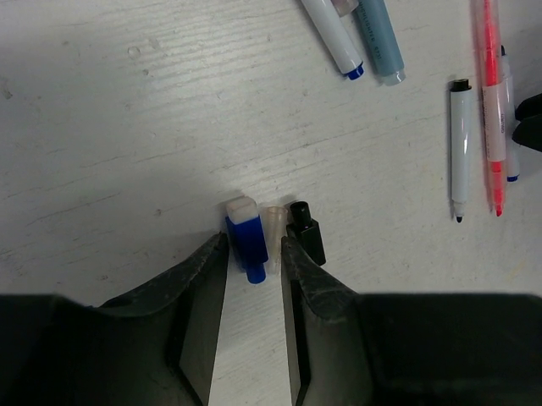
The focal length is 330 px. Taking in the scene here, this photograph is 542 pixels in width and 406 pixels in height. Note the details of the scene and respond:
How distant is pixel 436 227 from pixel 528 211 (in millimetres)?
100

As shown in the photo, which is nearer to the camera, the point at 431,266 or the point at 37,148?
the point at 37,148

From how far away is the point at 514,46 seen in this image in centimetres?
19.2

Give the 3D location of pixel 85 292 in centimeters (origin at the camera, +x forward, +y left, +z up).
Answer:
(13.4, 7.3, -3.5)

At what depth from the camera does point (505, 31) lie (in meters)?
0.19

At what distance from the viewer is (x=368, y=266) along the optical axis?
7.74 inches

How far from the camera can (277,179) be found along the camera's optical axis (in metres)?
0.15

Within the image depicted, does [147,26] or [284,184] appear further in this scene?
[284,184]

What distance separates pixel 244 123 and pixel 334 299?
0.09m

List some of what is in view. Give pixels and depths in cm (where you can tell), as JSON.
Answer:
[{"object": "pale teal pen", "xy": [380, 42], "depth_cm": 14.5}, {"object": "clear cap", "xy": [273, 222]}, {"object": "blue cap", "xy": [246, 240], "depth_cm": 14.4}, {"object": "black cap", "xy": [306, 233], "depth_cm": 15.6}]

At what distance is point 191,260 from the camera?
111 millimetres

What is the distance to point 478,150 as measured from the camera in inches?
8.13

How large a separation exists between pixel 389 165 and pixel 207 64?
0.11 m

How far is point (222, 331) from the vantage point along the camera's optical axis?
0.17 metres

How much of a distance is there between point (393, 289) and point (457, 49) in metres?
0.14

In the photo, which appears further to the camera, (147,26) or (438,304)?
(147,26)

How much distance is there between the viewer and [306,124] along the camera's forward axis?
152 millimetres

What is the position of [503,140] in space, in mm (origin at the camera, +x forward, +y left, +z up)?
(200, -145, 40)
